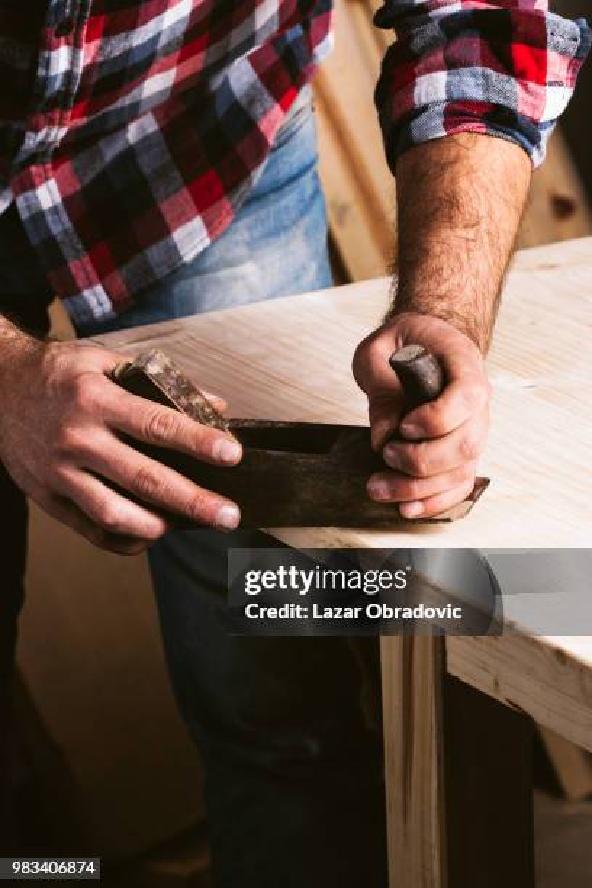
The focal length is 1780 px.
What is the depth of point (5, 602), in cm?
146.5
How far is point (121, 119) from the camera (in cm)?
139.1
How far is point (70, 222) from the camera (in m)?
1.413
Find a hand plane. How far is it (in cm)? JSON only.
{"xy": [290, 453], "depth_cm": 100.6}
